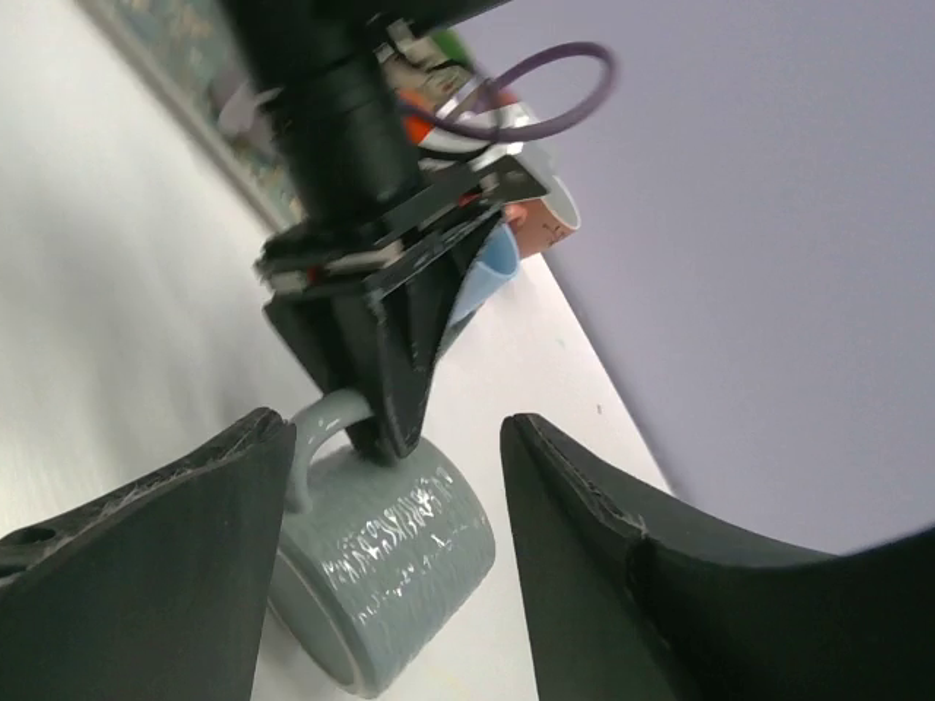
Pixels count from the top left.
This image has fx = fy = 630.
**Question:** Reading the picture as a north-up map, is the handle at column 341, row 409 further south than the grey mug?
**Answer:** No.

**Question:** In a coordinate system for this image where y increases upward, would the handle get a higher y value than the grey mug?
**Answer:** Yes.

